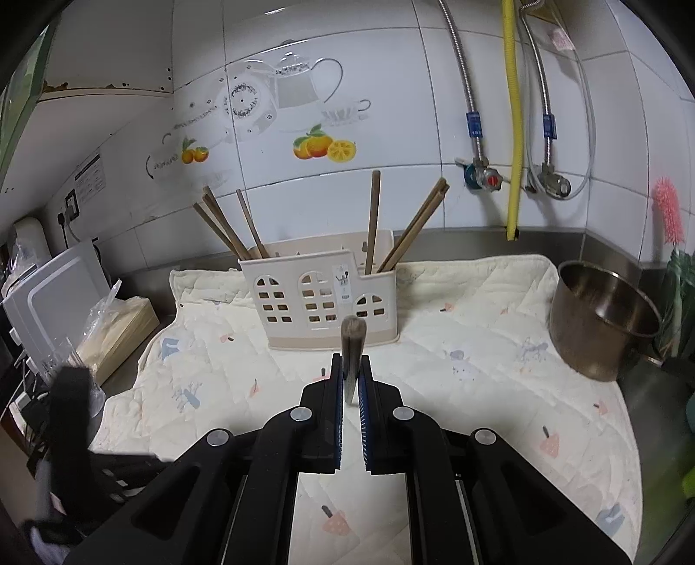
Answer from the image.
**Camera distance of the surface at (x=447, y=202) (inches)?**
~15.7 inches.

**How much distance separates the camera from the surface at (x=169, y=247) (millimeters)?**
~489 millimeters.

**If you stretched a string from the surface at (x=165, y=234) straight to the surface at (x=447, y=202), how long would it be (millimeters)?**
~564 millimeters.

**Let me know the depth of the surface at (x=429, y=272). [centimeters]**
~42.2 centimeters.

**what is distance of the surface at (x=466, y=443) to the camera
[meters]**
~0.067 meters.

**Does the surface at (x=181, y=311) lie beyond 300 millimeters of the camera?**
Yes.

